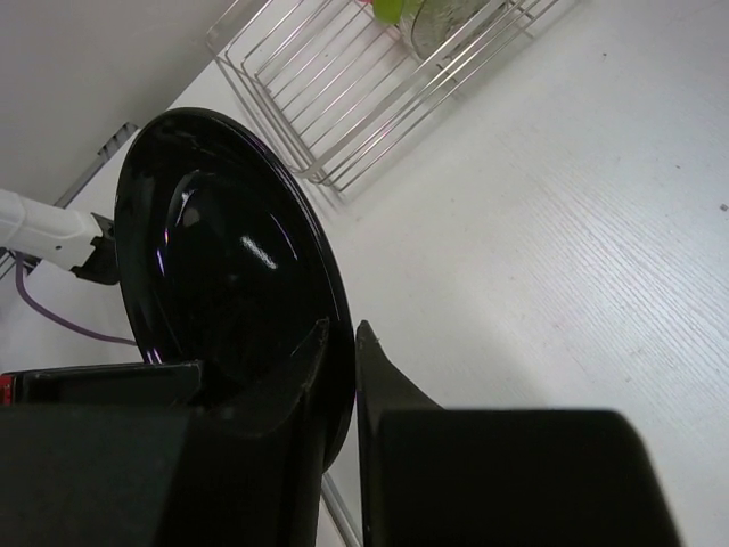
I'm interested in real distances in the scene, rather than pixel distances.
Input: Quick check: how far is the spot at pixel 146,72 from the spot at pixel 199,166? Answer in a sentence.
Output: That's roughly 725 millimeters.
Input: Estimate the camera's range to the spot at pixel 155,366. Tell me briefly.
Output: Somewhere near 219 millimeters.
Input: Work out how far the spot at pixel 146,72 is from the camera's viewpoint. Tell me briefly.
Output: Roughly 774 millimeters.
